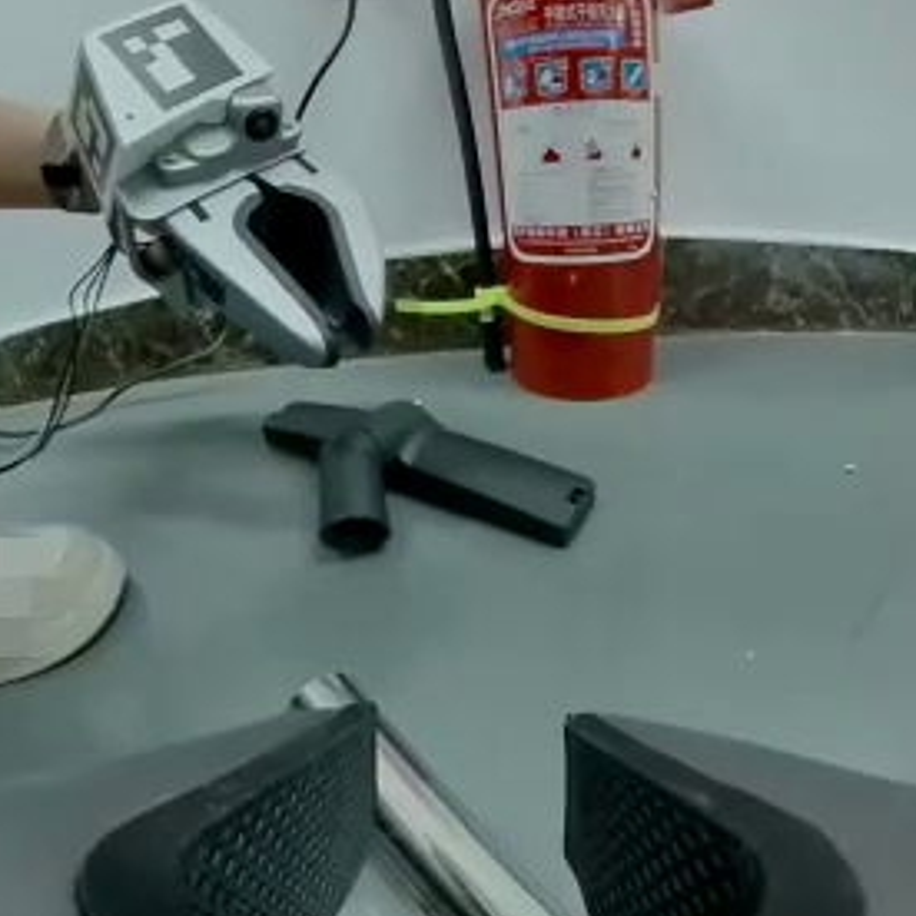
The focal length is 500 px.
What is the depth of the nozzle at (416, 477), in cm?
29.4
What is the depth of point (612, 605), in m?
0.240
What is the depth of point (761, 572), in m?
0.245
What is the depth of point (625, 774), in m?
0.082
